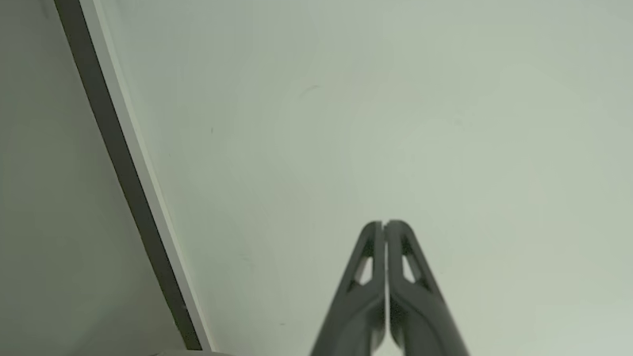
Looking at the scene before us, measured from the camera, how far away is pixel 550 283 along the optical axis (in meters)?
0.725

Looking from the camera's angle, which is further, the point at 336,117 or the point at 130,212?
the point at 130,212

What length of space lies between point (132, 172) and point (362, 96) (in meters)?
0.446

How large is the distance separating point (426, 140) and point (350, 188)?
162 millimetres

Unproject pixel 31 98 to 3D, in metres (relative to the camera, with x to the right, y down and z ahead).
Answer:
(-0.400, -0.111, 0.603)

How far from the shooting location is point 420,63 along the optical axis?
1.913ft

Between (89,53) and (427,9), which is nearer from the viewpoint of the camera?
(427,9)

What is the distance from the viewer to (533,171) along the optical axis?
2.056 ft

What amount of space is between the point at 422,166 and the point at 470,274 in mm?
271

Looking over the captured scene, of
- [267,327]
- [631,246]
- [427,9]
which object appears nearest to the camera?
[427,9]

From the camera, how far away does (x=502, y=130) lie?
60.4 centimetres

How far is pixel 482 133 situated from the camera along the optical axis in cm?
61.3

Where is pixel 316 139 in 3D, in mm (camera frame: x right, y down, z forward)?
(2, -65, 670)

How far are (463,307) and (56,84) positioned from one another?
0.839 meters

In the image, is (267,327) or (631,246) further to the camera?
(267,327)

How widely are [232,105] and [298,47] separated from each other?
14.9 cm

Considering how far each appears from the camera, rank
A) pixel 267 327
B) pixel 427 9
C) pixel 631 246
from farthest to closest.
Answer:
pixel 267 327 → pixel 631 246 → pixel 427 9

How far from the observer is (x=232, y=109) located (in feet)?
2.205

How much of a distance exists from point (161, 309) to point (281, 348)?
29.0 centimetres

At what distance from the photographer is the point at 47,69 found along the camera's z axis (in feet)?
2.069

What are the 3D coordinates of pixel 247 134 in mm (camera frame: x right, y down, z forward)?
(-115, -73, 688)

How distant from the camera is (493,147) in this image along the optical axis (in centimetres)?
62.0

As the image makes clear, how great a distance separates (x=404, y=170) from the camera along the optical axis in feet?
2.193
